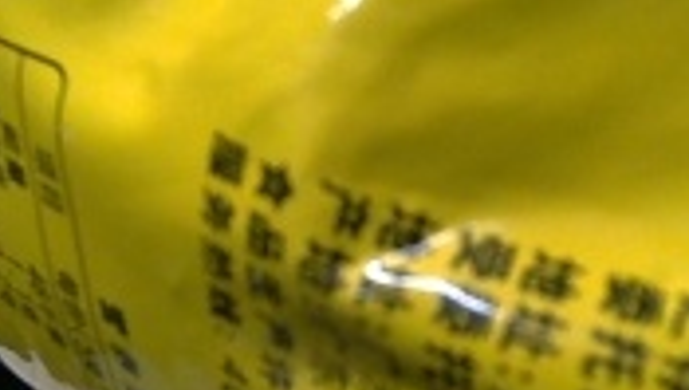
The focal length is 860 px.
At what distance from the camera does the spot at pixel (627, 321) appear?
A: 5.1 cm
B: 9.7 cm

A

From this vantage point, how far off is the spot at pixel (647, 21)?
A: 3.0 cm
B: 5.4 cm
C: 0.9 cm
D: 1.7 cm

B

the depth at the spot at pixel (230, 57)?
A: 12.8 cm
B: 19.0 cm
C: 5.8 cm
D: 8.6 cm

C

